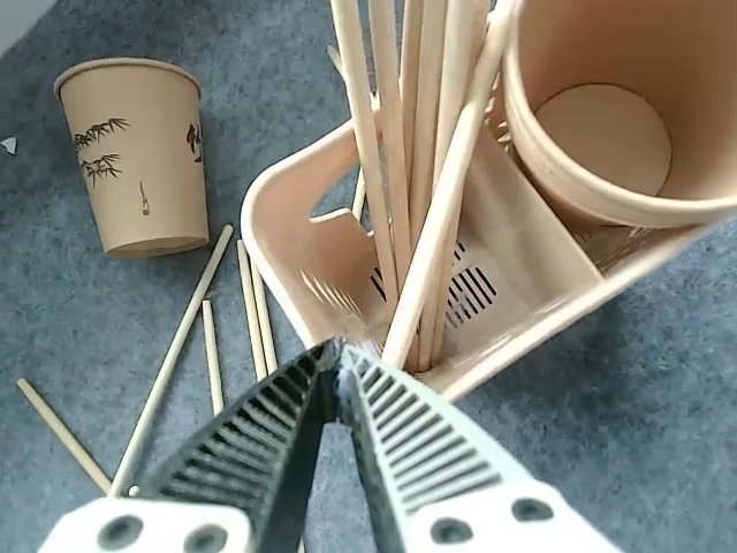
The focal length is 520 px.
Report the longest visible dimension of the upright paper cup. Answer in centimetres. ~10.1 centimeters
What's the distance from my viewpoint to the upright paper cup? Answer in centimetres. ~26.1 centimeters
